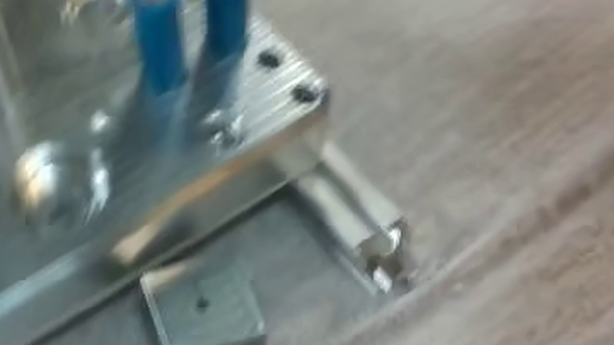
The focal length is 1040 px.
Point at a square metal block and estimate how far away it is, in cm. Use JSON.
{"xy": [205, 311], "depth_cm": 39.5}
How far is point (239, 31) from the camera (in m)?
0.407
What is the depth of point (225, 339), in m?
0.389
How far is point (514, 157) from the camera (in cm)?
45.0
